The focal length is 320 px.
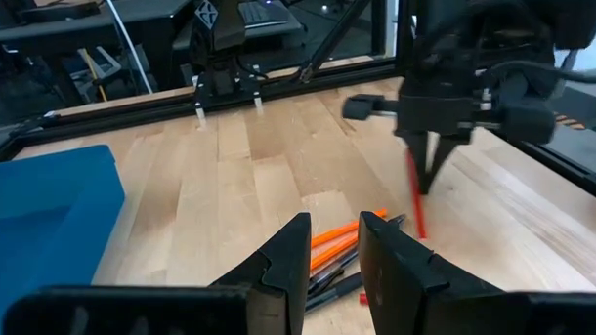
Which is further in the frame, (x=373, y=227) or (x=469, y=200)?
(x=469, y=200)

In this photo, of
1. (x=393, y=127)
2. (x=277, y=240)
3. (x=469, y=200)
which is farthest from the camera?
(x=393, y=127)

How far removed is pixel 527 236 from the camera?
27.2cm

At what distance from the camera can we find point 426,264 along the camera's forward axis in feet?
0.221

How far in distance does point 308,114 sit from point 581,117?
226.6 centimetres

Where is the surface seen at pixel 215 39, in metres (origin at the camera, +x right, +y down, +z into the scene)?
(-0.133, -0.206, 0.514)

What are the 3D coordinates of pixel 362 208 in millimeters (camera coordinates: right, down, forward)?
(68, 43, 329)

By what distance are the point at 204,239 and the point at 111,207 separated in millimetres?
120

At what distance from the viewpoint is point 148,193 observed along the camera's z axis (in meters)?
0.397

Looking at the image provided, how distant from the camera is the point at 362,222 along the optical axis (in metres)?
0.097

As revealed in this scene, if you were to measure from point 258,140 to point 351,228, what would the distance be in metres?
0.233

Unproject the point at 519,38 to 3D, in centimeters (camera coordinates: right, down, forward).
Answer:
(16.4, -9.5, 22.8)

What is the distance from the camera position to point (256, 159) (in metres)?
0.434

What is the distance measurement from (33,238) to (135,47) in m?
0.648

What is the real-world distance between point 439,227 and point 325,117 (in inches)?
10.88

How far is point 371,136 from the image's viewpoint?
0.451 meters

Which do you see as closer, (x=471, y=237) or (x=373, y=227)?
(x=373, y=227)

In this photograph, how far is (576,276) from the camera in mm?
235

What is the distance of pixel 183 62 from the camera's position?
2.901ft

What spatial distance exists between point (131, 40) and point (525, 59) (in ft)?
2.914

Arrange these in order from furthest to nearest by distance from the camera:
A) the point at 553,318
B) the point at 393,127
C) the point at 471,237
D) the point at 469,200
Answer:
the point at 393,127 → the point at 469,200 → the point at 471,237 → the point at 553,318

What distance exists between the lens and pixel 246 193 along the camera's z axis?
1.223 ft
